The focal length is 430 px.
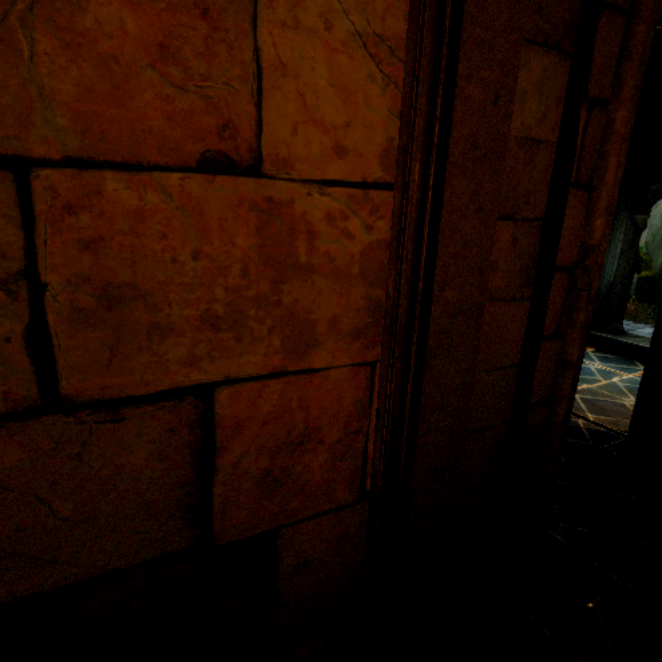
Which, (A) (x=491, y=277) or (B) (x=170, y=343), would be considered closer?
(B) (x=170, y=343)

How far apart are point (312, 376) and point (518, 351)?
1.20 meters

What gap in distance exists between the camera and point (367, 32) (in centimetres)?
145

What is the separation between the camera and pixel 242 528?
1724mm

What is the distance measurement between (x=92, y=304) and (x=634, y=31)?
244cm

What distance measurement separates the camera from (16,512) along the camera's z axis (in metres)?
1.28

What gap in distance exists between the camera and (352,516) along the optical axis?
2017 millimetres

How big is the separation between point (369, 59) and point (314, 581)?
2.18 meters

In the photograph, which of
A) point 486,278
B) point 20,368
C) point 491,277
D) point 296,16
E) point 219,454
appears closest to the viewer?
point 20,368

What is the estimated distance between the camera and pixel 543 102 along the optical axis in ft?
6.28

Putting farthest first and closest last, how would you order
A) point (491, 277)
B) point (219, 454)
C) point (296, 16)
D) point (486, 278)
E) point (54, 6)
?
1. point (491, 277)
2. point (486, 278)
3. point (219, 454)
4. point (296, 16)
5. point (54, 6)

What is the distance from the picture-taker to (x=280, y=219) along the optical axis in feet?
4.81

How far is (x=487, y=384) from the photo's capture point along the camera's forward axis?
2.23 meters

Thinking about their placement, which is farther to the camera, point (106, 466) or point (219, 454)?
point (219, 454)

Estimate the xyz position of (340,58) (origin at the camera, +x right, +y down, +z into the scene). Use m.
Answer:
(0.03, -0.91, 1.42)

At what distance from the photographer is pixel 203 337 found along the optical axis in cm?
144

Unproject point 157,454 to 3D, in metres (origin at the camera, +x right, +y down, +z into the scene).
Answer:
(-0.61, 0.43, 1.46)

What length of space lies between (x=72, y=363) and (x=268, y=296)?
0.65m

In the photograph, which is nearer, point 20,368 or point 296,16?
point 20,368

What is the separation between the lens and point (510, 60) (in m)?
1.62

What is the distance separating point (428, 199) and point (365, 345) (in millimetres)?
623

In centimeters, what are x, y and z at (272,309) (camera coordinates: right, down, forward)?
(-22, -8, 154)

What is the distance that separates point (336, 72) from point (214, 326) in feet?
3.11
